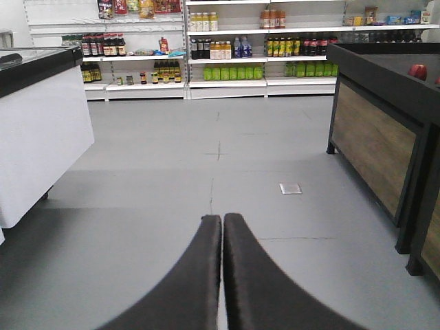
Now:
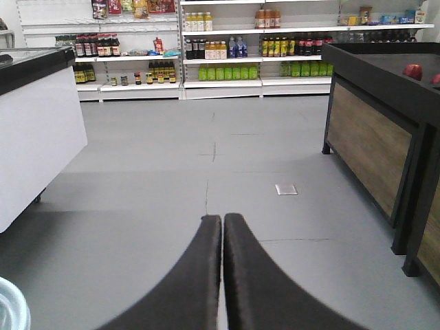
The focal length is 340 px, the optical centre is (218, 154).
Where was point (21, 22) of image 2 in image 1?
[28, 22]
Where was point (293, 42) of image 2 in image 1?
[298, 42]
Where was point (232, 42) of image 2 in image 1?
[237, 43]
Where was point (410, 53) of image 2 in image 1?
[415, 54]
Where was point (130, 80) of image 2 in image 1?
[135, 79]
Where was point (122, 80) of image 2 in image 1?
[127, 79]
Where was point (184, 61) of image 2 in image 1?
[189, 61]
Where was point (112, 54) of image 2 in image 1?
[118, 54]
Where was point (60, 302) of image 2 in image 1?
[66, 298]
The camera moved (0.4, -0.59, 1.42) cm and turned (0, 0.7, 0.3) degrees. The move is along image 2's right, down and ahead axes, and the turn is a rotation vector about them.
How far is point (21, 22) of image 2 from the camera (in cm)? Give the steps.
Match in image 1: (28, 22)
Lens distortion: small
Corrected for the turn = (28, 22) rotated by (0, -0.7, -0.3) degrees = (22, 22)
Shift in x = 22 − 21 = 1 px, too small to triangulate
Depth ≈ 399.7 cm
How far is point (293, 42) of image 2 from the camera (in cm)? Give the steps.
Match in image 1: (298, 42)
Lens distortion: small
Corrected for the turn = (298, 42) rotated by (0, -0.7, -0.3) degrees = (293, 42)
Shift in x = 293 − 293 = 0 px, too small to triangulate
Depth ≈ 386.4 cm
